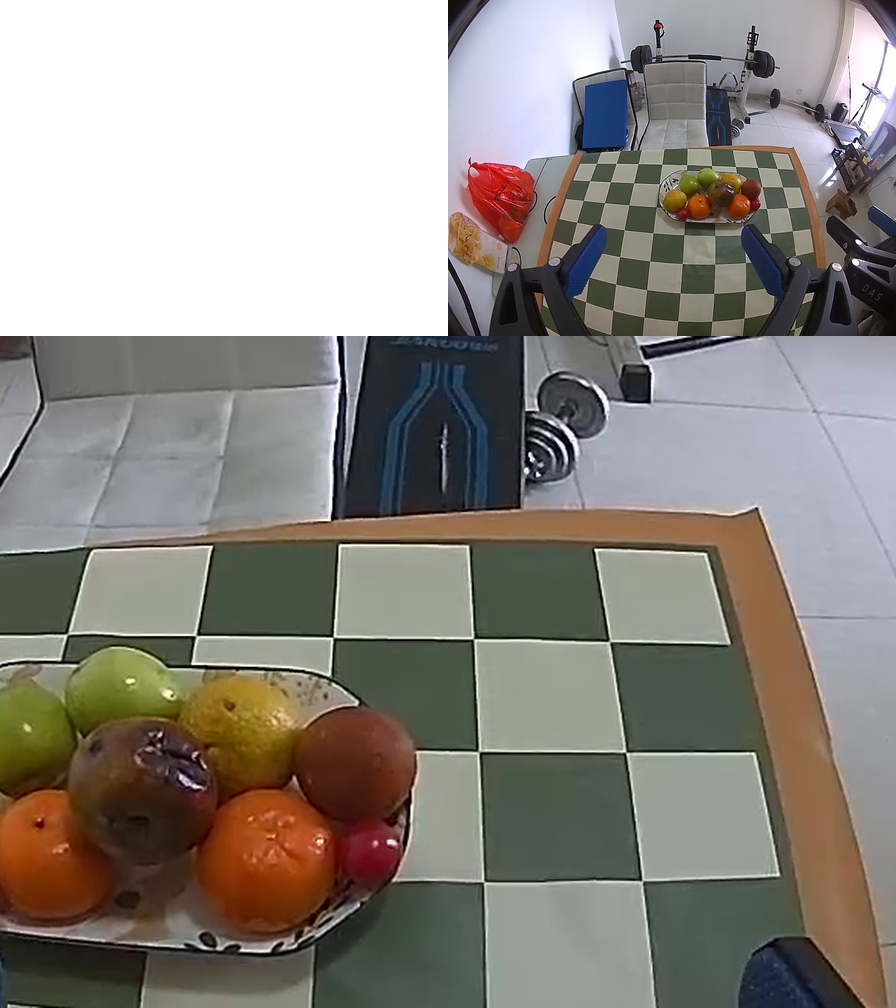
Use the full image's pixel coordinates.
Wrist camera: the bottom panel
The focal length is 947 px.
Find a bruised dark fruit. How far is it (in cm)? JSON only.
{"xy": [141, 787], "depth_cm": 38.3}
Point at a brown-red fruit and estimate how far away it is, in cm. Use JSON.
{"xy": [354, 762], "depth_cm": 42.3}
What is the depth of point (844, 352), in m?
2.01
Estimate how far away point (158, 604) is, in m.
0.56
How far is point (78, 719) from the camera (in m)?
0.46
